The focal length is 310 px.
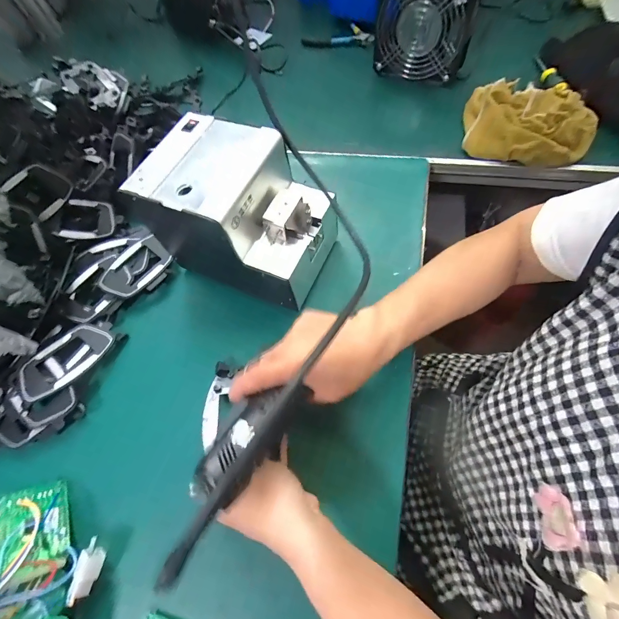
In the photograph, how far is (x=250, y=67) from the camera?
644 mm

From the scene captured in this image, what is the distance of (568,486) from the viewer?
0.219m

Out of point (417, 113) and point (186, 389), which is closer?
point (186, 389)

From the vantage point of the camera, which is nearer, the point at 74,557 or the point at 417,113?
the point at 74,557

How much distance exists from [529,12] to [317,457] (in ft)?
2.808

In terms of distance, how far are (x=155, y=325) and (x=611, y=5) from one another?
3.155 feet

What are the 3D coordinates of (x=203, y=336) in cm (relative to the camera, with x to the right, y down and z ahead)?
(-13.3, 3.4, 39.3)

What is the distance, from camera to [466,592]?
1.177 ft

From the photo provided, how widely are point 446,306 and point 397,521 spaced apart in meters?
0.201

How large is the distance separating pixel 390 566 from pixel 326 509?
0.214 ft

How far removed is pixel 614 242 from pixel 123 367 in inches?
19.03

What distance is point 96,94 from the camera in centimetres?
52.5

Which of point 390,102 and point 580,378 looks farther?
point 390,102

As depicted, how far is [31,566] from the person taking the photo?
27.0cm

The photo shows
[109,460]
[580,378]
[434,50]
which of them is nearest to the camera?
[580,378]

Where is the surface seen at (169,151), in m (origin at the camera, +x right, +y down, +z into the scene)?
(-0.143, -0.161, 0.321)

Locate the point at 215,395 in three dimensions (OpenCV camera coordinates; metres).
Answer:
(-0.102, 0.093, 0.340)

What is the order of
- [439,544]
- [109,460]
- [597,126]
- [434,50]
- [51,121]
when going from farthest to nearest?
1. [51,121]
2. [434,50]
3. [597,126]
4. [439,544]
5. [109,460]

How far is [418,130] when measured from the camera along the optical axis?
2.135ft

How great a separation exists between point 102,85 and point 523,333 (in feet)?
3.077

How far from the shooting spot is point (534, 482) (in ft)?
0.812

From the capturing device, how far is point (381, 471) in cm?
30.3

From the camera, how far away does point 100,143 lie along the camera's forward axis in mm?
489
